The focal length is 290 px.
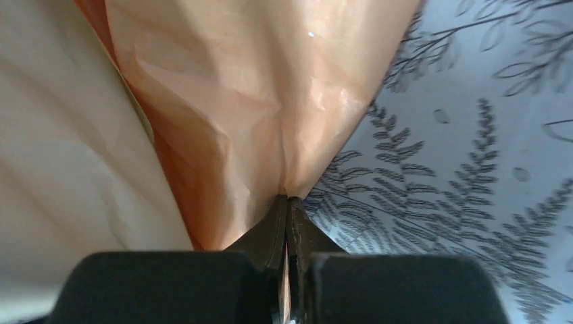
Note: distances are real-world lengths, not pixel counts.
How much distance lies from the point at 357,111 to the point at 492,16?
47 millimetres

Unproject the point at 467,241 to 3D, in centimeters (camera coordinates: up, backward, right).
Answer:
(-2.5, -9.5, 5.9)

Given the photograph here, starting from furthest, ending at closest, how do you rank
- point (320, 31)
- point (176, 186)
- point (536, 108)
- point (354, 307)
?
1. point (176, 186)
2. point (320, 31)
3. point (536, 108)
4. point (354, 307)

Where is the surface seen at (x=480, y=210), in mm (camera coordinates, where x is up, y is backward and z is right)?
(-14, -89, 59)

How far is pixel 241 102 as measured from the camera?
0.120 metres

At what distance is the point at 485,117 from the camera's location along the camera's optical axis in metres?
0.080

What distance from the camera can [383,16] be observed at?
0.088 meters

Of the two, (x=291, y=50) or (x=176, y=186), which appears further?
(x=176, y=186)

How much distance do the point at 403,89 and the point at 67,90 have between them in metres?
0.115

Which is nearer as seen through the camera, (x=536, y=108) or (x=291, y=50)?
(x=536, y=108)

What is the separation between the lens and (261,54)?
11.1 cm

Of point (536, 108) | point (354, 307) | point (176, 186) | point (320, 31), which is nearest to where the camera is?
point (354, 307)

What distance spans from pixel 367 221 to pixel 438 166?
0.040 metres

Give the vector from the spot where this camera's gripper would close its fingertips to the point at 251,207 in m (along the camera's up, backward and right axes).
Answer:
(-0.001, 0.014, -0.017)

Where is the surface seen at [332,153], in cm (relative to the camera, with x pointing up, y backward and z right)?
(0.5, -12.1, 1.8)

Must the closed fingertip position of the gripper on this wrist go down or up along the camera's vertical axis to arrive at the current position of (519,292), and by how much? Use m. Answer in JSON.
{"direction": "down", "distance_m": 0.021}

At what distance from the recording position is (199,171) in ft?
0.447

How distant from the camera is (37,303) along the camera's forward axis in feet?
0.258

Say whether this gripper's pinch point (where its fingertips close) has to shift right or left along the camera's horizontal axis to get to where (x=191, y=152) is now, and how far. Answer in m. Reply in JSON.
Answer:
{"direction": "left", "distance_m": 0.044}

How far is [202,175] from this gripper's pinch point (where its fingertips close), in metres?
0.044

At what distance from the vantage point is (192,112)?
12.2 cm

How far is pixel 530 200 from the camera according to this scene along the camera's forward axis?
7.9 cm

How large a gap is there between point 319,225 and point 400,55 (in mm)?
86

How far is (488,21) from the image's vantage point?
7.3cm

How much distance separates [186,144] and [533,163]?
125 mm

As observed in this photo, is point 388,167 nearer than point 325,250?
No
